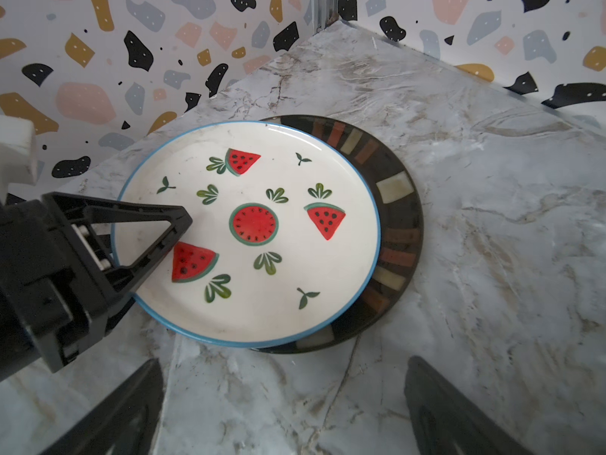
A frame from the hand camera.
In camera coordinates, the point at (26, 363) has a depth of 0.11 m.
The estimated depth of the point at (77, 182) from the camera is 0.29 m.
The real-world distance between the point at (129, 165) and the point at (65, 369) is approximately 0.21 m.
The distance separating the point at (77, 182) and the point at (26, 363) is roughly 0.25 m.
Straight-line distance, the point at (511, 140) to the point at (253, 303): 0.31 m.
